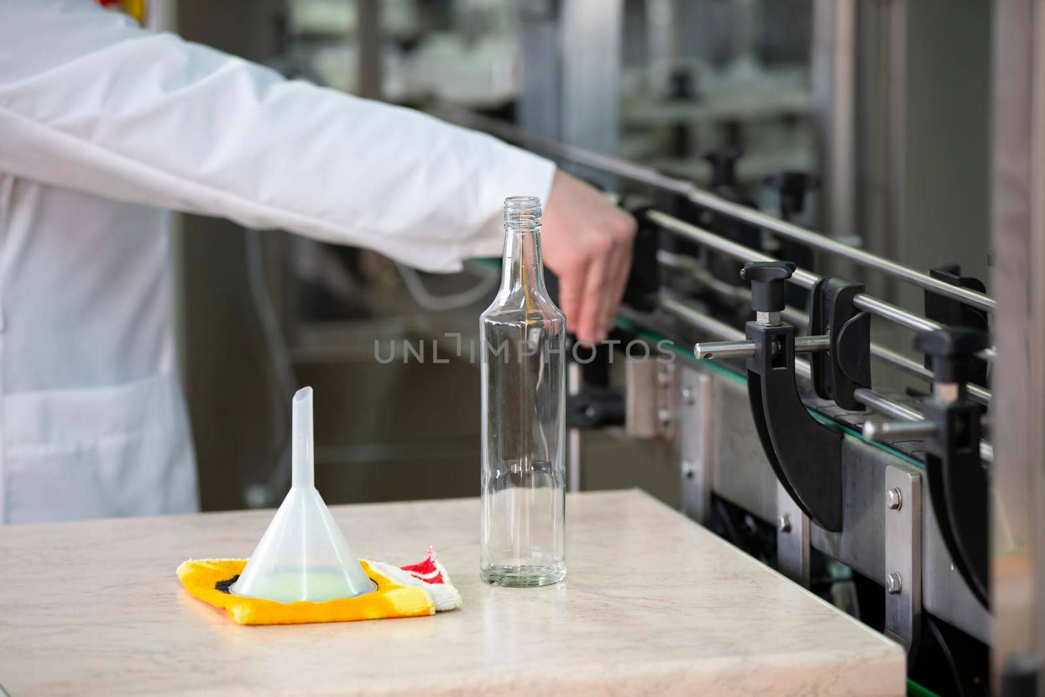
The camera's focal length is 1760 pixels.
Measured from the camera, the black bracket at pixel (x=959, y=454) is 117 cm away.
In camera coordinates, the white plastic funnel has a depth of 127 cm.
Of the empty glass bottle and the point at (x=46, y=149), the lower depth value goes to the empty glass bottle.
